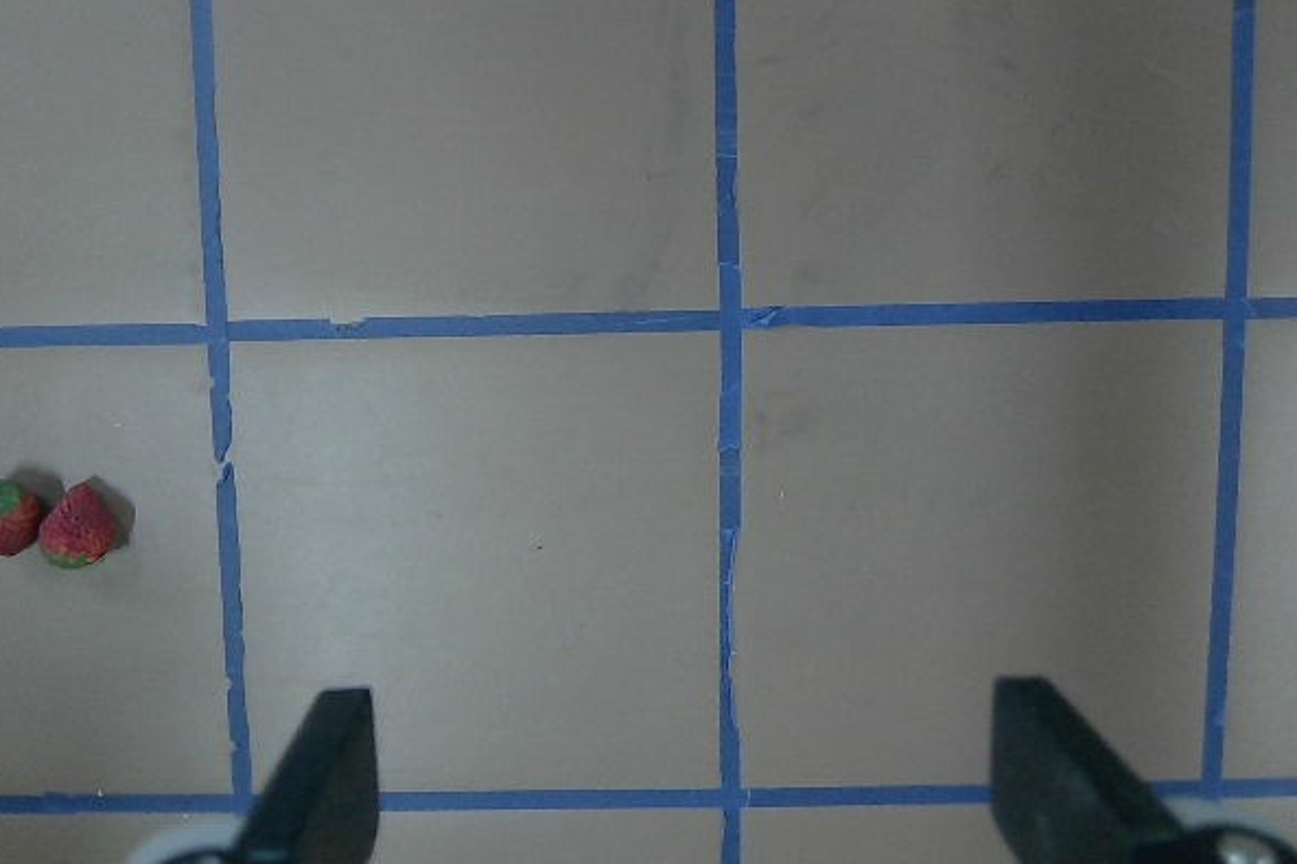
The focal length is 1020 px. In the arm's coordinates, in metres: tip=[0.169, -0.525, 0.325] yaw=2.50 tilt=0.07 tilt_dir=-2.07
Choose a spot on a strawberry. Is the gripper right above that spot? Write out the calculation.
Strawberry: pixel (79, 530)
Where the gripper would land: (641, 439)
Gap right in the picture ≈ -0.261 m
Gap up in the picture ≈ -0.034 m
Picture right, in the arm's axes = (cos(yaw), sin(yaw)) = (cos(2.50), sin(2.50)) = (-0.801, 0.598)
Picture up, in the arm's axes = (-sin(yaw), cos(yaw)) = (-0.598, -0.801)
Move = gap right × picture right + gap up × picture up = -0.261 × (-0.801, 0.598) + (-0.034) × (-0.598, -0.801) = (0.229, -0.129) m
New position = tip + move = (0.169, -0.525) + (0.229, -0.129) = (0.398, -0.654) m
Length of the move = √(0.229² + (-0.129)²) = 0.263 m
Lined up (within 0.02 m)? 0.263 ≥ 0.02, so no
